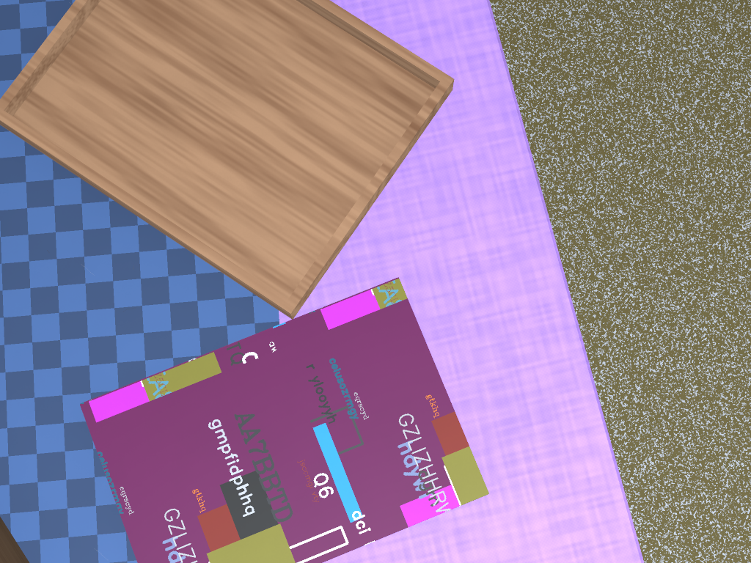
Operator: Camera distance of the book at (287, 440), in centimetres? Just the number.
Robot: 83.1
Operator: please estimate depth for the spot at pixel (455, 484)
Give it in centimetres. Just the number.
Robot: 82.6
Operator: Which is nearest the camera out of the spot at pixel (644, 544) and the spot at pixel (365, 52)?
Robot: spot at pixel (365, 52)
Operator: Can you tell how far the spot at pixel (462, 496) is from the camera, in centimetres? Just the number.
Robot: 82.5
